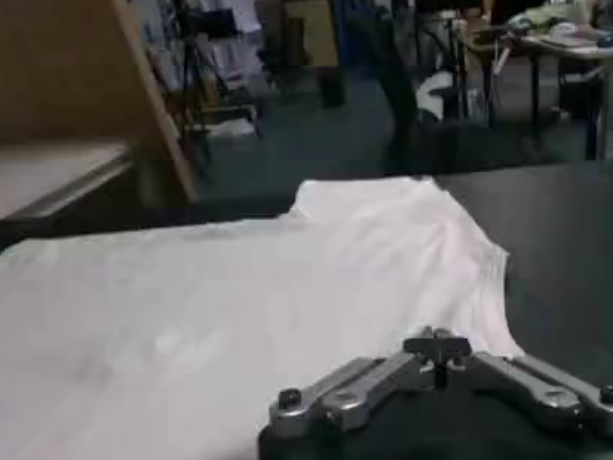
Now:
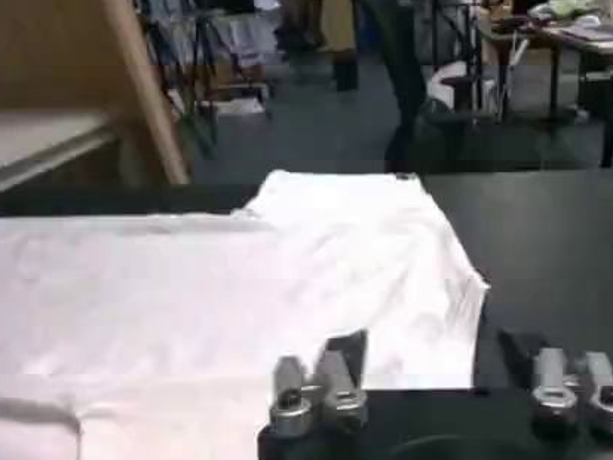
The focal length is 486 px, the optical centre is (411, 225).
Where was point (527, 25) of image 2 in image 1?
[507, 35]
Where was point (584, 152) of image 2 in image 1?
[569, 150]
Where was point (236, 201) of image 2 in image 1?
[281, 207]
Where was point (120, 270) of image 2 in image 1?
[197, 268]
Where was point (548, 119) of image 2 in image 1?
[532, 122]
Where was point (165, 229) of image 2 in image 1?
[220, 235]
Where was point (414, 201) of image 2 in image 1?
[434, 196]
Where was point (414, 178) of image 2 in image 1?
[429, 179]
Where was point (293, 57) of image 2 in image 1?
[277, 76]
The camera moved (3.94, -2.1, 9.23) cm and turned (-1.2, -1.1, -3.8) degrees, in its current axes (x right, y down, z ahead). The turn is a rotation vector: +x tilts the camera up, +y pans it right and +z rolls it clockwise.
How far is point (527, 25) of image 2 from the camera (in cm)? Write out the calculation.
Same point in image 1: (507, 35)
Lens distortion: small
With the camera's turn undone = (507, 35) rotated by (1.2, 1.1, 3.8) degrees = (530, 30)
Parallax in y = 30 - 25 = 5 px, too small to triangulate
Depth by eye ~ 209.3 cm
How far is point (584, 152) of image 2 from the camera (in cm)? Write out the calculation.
Same point in image 1: (569, 150)
Lens distortion: small
With the camera's turn undone = (569, 150) rotated by (1.2, 1.1, 3.8) degrees = (585, 150)
Parallax in y = 150 - 152 = -2 px, too small to triangulate
Depth by eye ~ 290.2 cm
